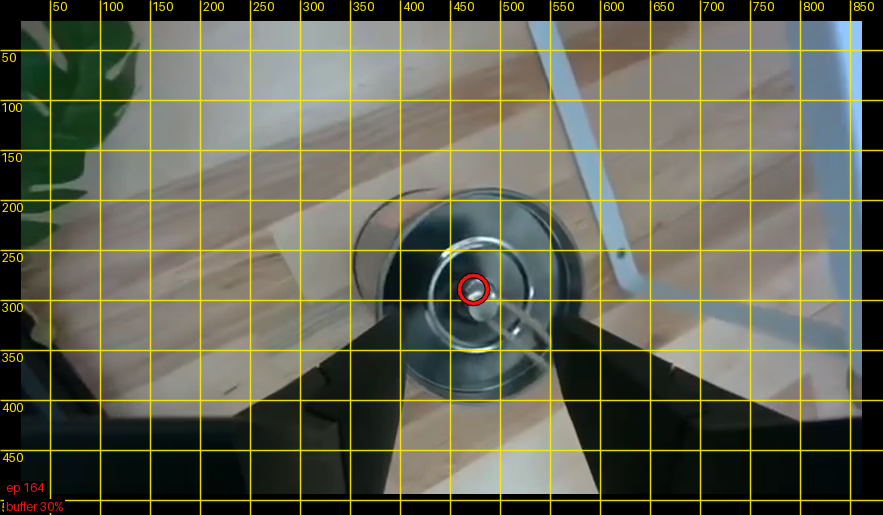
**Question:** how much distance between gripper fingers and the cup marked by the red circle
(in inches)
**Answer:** Around 1.3 inches to the cup marked by the red circle.

